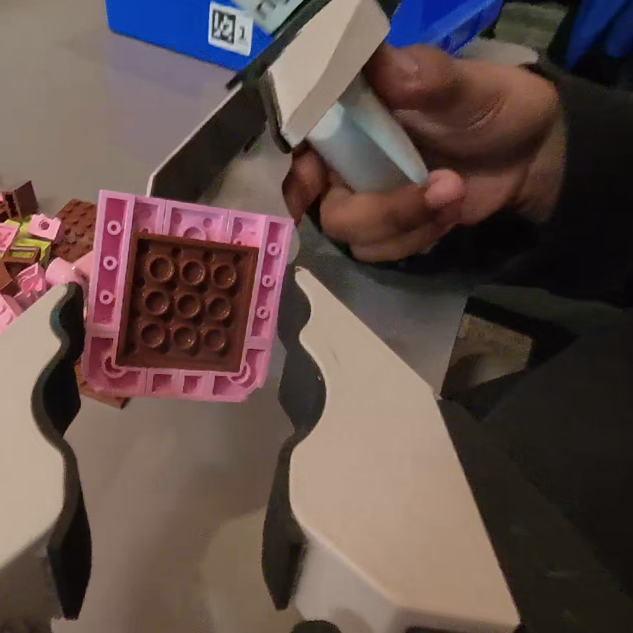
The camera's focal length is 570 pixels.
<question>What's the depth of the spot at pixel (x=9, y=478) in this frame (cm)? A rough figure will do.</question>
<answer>7 cm</answer>
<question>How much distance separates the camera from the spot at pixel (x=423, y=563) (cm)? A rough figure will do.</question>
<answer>7 cm</answer>
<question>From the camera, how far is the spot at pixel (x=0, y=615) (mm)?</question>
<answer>57 mm</answer>
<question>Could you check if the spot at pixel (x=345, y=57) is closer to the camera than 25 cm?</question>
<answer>yes</answer>
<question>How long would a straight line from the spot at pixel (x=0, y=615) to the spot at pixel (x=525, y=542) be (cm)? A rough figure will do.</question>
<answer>6 cm</answer>
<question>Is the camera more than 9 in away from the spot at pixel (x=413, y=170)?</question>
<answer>no</answer>
